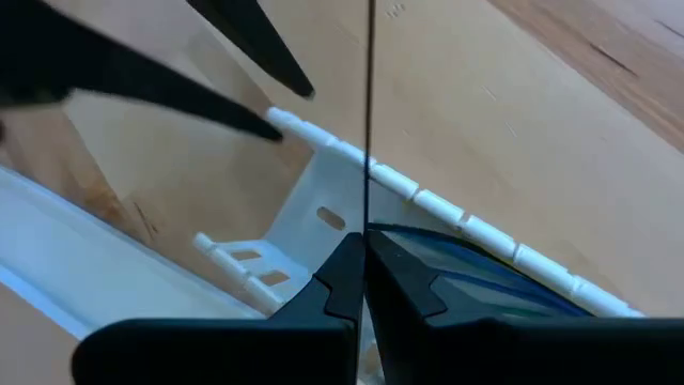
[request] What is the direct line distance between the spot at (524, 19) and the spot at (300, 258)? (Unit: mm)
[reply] Around 129 mm.
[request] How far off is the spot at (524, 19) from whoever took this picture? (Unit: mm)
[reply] 132 mm from the camera.
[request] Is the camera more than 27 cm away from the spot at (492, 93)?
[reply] no
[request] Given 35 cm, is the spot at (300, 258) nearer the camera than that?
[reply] yes
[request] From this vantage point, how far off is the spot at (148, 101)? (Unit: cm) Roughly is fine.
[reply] Looks like 10 cm.
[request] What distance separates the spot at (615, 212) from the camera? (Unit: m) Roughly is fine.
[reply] That's 0.12 m.
